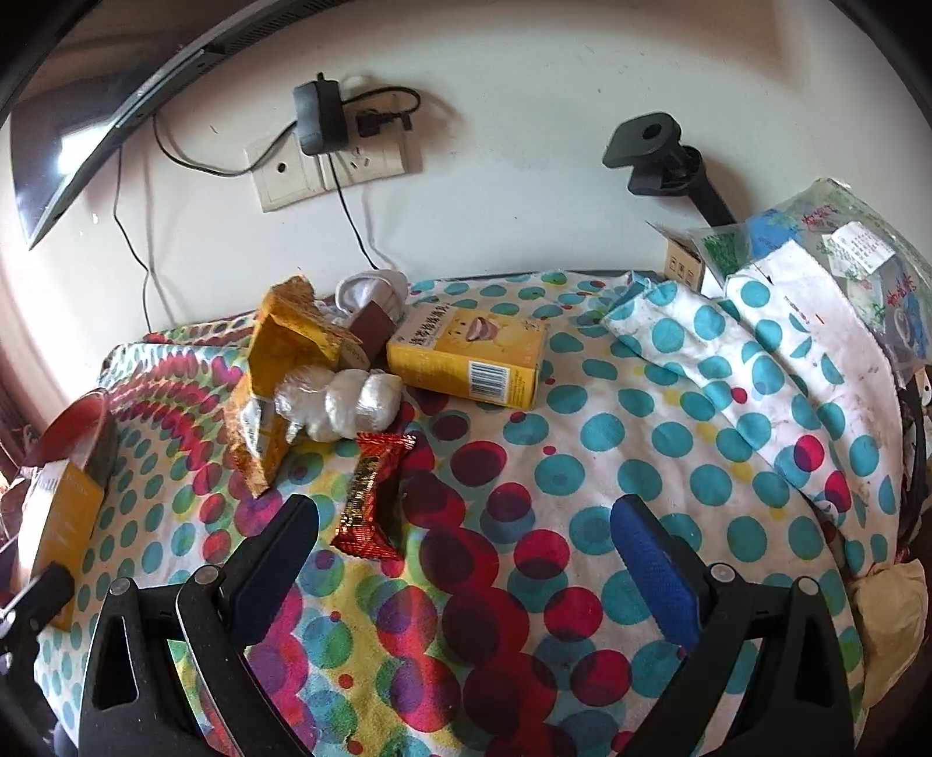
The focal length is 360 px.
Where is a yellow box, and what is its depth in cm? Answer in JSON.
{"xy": [483, 356], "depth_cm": 19.4}
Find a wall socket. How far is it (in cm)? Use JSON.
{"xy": [292, 177], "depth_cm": 28.9}
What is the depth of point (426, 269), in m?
0.367
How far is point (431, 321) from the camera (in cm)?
21.9
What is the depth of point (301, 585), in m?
0.140
